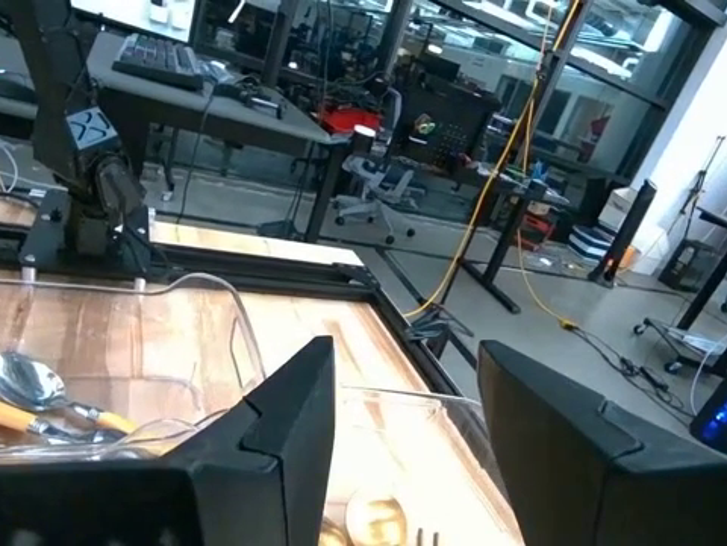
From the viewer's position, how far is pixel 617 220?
4809 mm

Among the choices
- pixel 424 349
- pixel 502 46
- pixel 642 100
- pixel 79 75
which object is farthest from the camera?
pixel 642 100

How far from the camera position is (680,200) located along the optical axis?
4.776 m

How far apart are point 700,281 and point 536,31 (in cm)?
307.2

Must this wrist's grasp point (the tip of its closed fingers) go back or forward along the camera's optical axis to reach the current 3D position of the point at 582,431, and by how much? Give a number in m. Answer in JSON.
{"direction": "back", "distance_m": 0.044}

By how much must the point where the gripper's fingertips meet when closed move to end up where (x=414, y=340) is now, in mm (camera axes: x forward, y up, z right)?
(519, -68, 53)

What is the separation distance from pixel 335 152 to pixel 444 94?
0.665 meters

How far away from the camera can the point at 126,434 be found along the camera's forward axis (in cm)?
37.1

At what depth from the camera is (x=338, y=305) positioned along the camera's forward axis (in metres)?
0.680

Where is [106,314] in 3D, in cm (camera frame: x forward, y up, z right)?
(50.3, -4.3, -26.3)

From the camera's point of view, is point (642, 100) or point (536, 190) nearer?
point (536, 190)

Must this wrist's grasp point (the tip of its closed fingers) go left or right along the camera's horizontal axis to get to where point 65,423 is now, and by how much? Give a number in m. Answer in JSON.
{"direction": "left", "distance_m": 0.230}

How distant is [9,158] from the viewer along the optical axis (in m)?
2.144

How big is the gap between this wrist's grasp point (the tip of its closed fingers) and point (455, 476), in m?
0.392

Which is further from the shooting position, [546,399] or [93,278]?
[93,278]

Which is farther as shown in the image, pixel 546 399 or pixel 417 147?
pixel 417 147

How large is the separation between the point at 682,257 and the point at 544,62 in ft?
8.999

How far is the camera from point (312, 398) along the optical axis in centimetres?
7.5

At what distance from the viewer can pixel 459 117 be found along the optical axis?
2.307 meters

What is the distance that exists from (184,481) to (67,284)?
0.569 m

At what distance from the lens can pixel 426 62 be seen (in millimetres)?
3481

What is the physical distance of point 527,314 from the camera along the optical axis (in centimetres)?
323.3

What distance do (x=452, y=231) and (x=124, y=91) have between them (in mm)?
3310

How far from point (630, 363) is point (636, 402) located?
1.606 ft

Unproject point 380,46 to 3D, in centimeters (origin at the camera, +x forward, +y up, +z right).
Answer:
(345.3, 160.6, 12.5)

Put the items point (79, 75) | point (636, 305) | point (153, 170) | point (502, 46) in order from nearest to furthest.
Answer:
1. point (79, 75)
2. point (153, 170)
3. point (502, 46)
4. point (636, 305)

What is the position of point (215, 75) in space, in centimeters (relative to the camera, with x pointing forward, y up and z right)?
(107.9, 43.6, -32.5)
